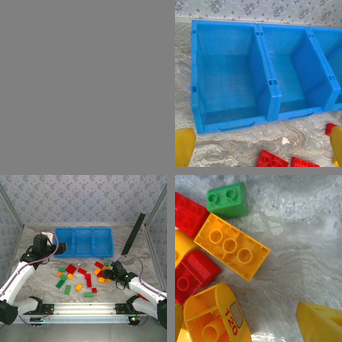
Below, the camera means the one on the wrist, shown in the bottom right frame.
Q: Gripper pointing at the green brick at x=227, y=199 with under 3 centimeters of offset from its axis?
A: No
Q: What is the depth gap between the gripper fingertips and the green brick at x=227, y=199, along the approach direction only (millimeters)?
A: The green brick at x=227, y=199 is 56 millimeters ahead.
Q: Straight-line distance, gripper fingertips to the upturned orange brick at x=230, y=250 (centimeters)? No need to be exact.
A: It measures 5 centimeters.
